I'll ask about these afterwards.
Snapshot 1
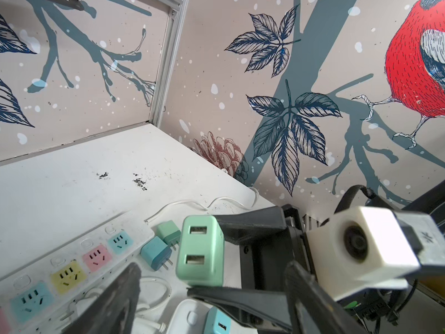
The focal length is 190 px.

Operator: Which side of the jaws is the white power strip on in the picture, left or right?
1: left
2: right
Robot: 1
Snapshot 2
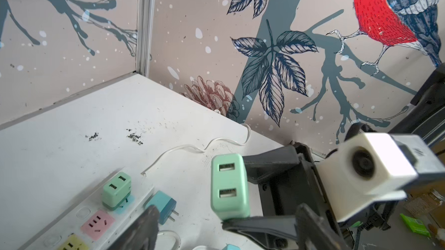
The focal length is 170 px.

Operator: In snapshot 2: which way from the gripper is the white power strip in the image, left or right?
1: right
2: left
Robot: 2
